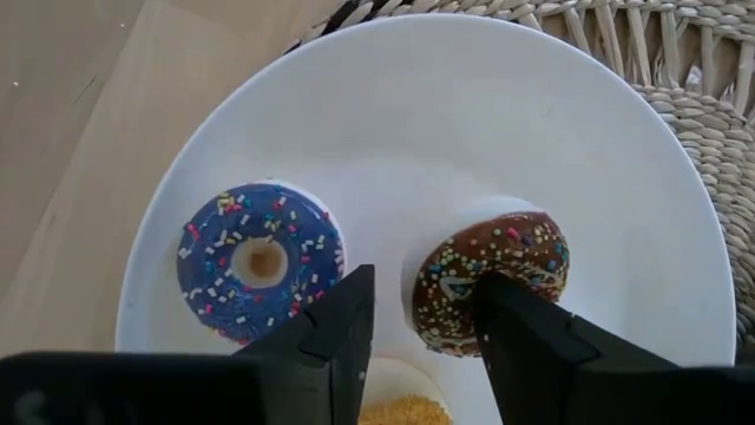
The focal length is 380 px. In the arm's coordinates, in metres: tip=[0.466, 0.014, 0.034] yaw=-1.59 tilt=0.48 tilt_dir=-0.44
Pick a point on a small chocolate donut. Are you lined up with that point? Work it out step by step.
Small chocolate donut: at (512, 246)
Spot straight below the gripper: (416, 283)
Error right in the image ≈ 0.016 m
Error up in the image ≈ 0.010 m
Image right, in the arm's axes = (cos(yaw), sin(yaw)) = (cos(-1.59), sin(-1.59)) = (-0.019, -1.000)
Image up, in the arm's axes = (-sin(yaw), cos(yaw)) = (1.000, -0.019)
Move = error right * image right + error up * image up = 0.016 * (-0.019, -1.000) + 0.010 * (1.000, -0.019) = (0.010, -0.016) m
Goal = tip + move = (0.466, 0.014) + (0.010, -0.016) = (0.476, -0.002) m
Length of the move = sqrt(0.010^2 + (-0.016)^2) = 0.019 m
Lined up (within 0.02 m)? 0.019 < 0.02, so yes
